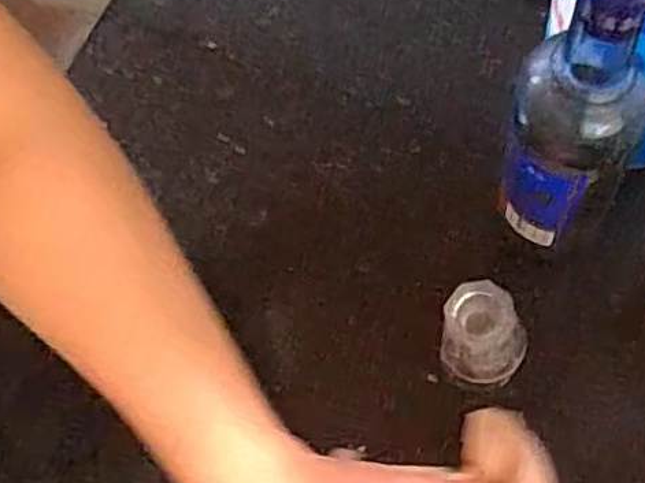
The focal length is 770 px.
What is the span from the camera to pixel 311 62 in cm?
56.8

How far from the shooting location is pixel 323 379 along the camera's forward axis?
0.65 metres

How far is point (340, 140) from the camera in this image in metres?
0.56

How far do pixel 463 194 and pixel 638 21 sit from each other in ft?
0.96

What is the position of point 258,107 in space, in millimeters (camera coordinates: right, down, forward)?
(-39, -94, 568)

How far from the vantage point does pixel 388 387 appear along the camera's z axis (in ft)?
2.14

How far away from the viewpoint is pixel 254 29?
0.58 meters

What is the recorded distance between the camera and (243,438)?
0.39 meters

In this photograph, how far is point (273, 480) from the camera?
394 mm

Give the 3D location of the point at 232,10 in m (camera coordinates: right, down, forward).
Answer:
(-0.059, -0.168, 0.591)

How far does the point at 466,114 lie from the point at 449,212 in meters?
0.08

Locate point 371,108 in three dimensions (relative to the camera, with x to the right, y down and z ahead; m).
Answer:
(0.039, -0.094, 0.552)

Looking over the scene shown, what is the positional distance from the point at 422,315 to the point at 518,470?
21.4 centimetres

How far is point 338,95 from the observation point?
557 mm

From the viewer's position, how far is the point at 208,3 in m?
0.59

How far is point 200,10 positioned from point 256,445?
33.5 centimetres
